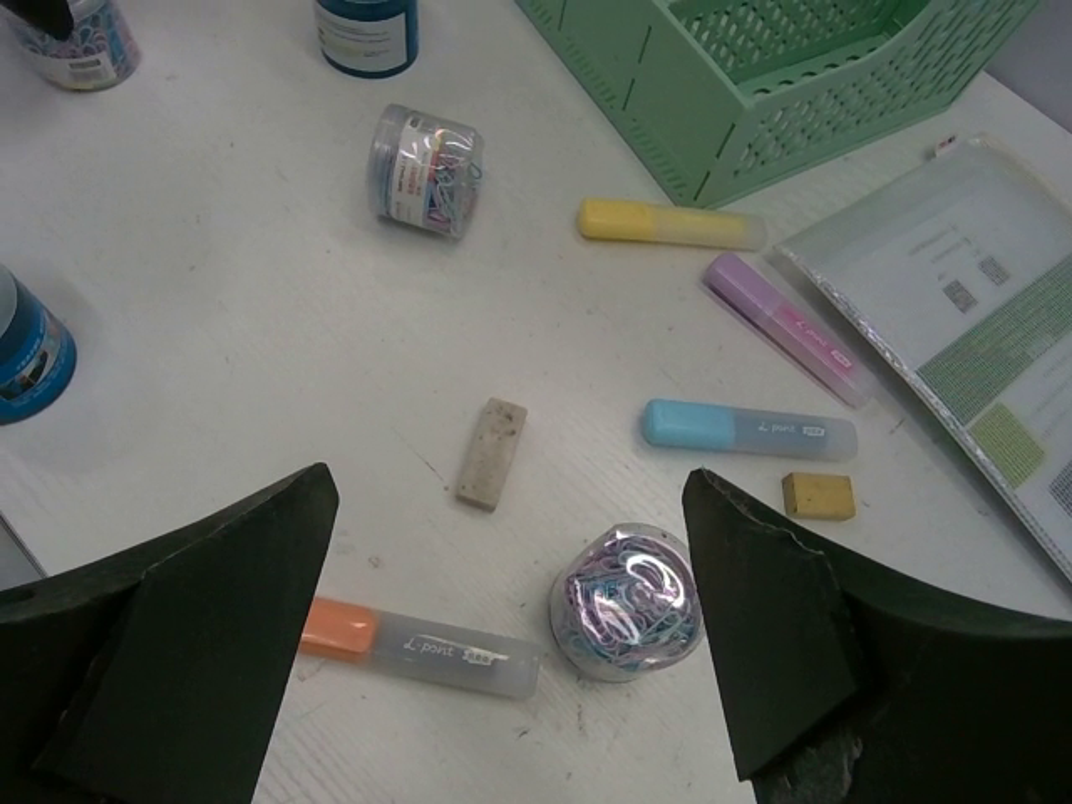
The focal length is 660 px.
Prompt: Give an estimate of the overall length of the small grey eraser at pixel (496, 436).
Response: I'd say 5.5 cm.

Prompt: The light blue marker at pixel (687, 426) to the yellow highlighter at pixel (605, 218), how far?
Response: The distance is about 13.5 cm.

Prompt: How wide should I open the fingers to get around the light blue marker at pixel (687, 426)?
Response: Maybe 2.2 cm.

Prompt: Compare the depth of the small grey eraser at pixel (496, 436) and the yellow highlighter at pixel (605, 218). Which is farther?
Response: the yellow highlighter

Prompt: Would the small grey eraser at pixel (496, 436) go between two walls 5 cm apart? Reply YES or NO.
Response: YES.

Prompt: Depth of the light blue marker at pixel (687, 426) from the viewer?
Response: About 33.4 cm.

